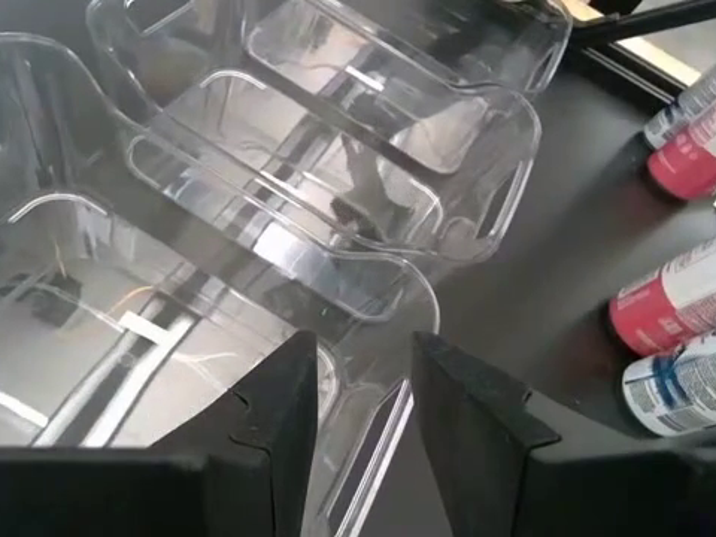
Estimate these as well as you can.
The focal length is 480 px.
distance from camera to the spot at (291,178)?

379 mm

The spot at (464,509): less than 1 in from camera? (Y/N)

N

